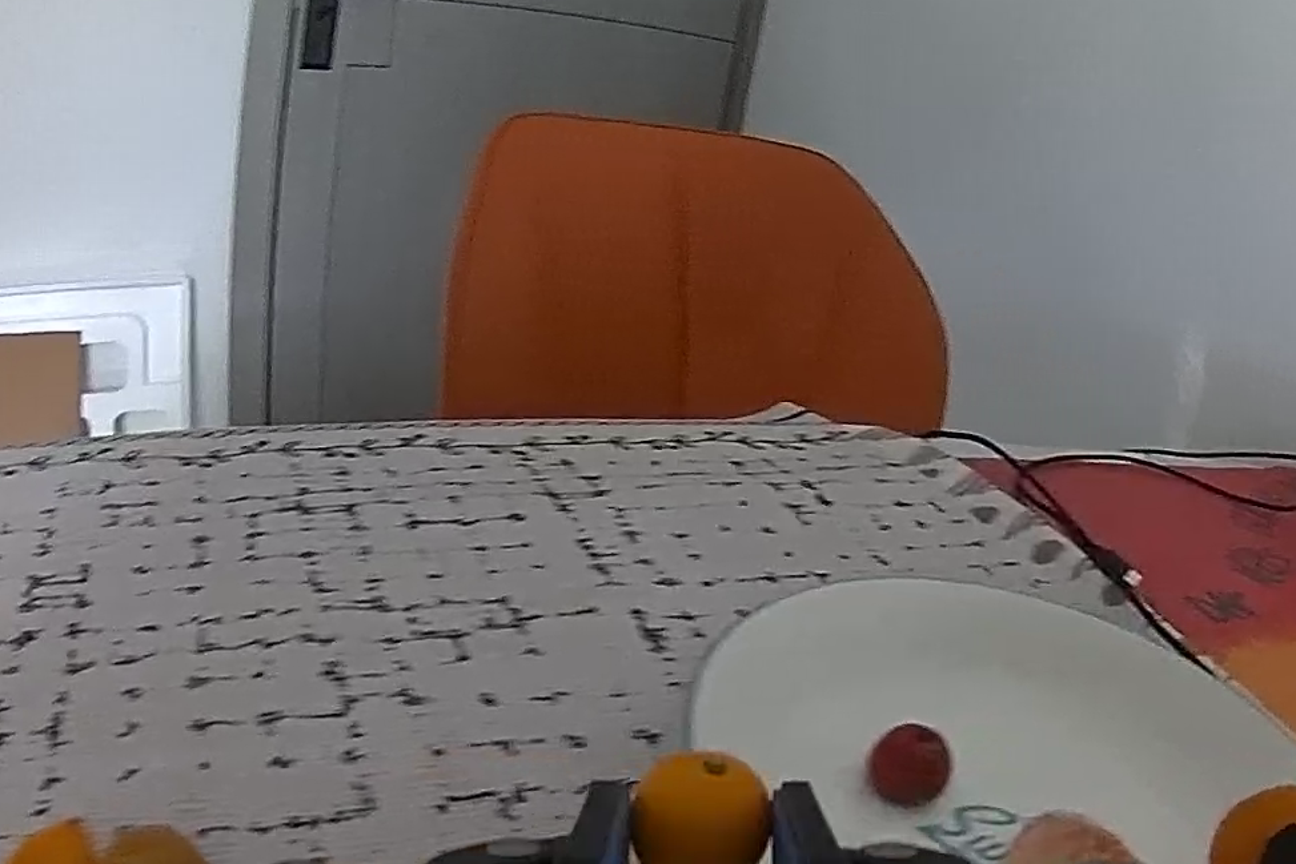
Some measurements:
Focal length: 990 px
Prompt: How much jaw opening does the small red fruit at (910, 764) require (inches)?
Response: roughly 1.0 inches

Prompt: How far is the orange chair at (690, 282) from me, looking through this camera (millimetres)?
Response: roughly 826 millimetres

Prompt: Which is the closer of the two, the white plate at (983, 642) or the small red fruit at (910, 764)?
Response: the small red fruit

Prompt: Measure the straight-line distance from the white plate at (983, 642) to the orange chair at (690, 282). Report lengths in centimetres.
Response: roughly 57.0 centimetres

